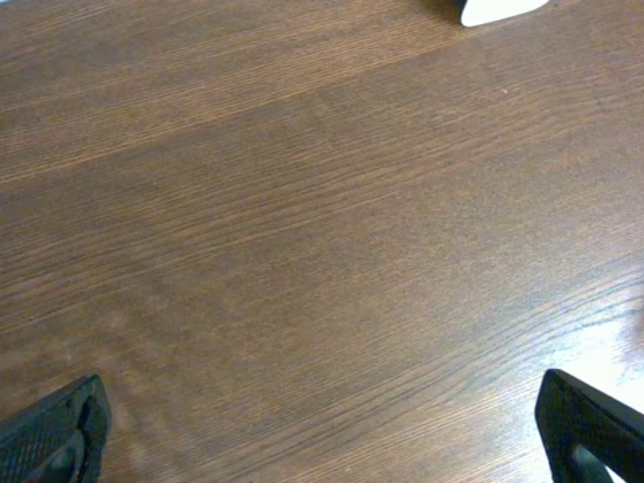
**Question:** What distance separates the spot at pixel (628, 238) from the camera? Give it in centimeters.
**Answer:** ~36.7 centimeters

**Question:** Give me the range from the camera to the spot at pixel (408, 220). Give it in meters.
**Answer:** ~0.358 meters

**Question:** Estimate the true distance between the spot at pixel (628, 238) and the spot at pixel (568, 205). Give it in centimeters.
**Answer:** ~6.0 centimeters

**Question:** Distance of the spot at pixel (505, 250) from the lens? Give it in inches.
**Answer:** ~14.2 inches

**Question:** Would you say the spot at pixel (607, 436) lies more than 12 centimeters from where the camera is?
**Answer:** No

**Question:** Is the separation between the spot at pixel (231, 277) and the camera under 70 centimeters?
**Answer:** Yes

